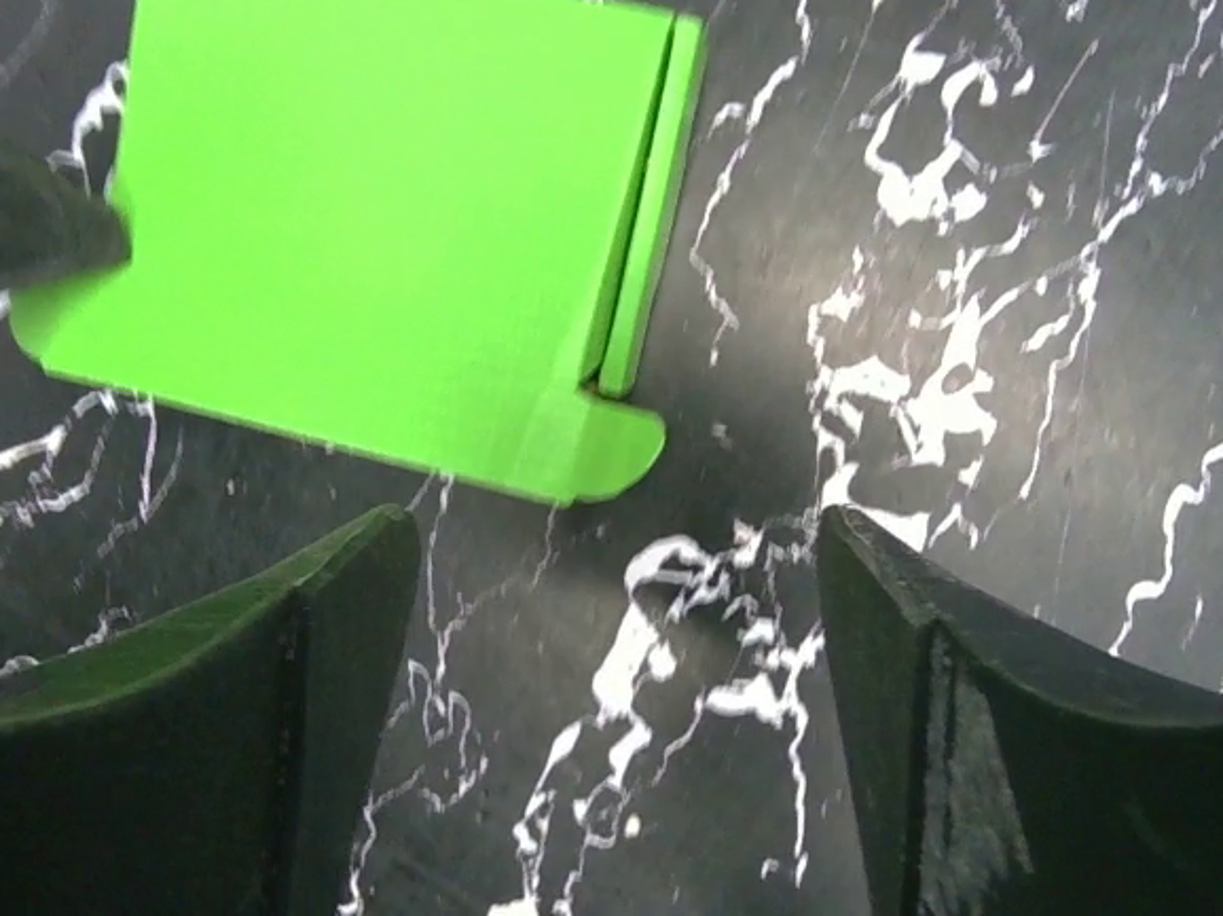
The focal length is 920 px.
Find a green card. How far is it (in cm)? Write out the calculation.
Location: (405, 132)
Edge pixels: (118, 165), (658, 265)
Size in pixels = √((658 − 118)² + (265 − 165)²) = 549 px
True size ≈ 12.2 cm
Depth = focal length × true size / size in pixels = 920 × 12.2 / 549 = 20.4 cm
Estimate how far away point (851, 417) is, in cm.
22.1
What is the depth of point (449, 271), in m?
0.190
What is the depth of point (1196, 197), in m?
0.210
